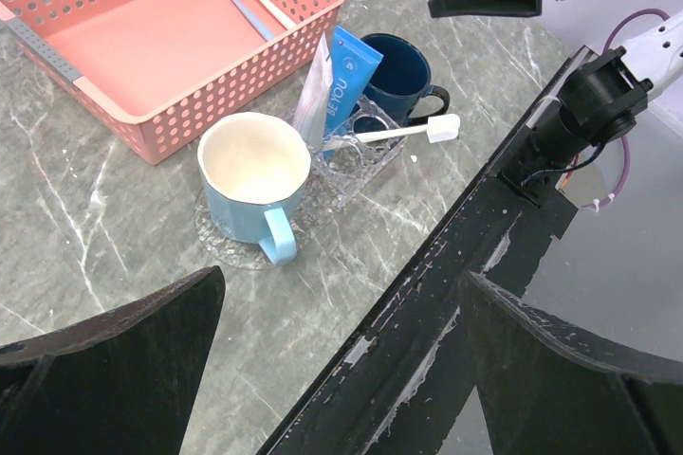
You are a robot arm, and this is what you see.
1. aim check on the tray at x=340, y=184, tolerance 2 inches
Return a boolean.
False
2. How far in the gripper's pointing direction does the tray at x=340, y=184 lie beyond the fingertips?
Approx. 7.8 inches.
